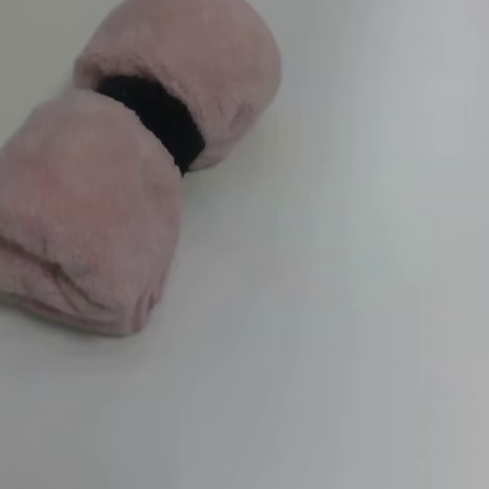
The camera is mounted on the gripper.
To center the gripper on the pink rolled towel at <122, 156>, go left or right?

left

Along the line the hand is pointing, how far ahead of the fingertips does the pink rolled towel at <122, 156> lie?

about 249 mm

